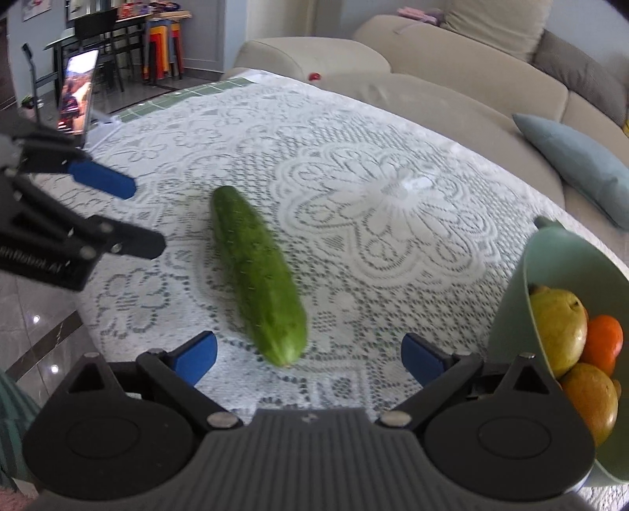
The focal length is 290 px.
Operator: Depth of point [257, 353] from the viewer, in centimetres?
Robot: Estimated at 17.4 centimetres.
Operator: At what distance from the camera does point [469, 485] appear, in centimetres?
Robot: Somewhere near 3.4 centimetres.
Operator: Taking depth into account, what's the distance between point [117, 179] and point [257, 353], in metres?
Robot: Best guess: 0.158 metres.
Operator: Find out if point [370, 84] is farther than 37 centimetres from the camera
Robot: Yes
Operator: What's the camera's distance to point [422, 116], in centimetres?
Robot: 54.6 centimetres from the camera.
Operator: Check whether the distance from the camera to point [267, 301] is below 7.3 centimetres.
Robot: No
